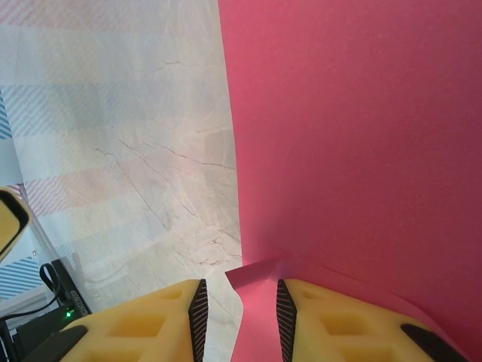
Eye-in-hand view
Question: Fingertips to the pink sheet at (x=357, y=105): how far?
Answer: 0.064 meters

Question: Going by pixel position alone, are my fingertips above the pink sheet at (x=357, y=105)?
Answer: no

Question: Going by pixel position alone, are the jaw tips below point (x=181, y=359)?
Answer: no

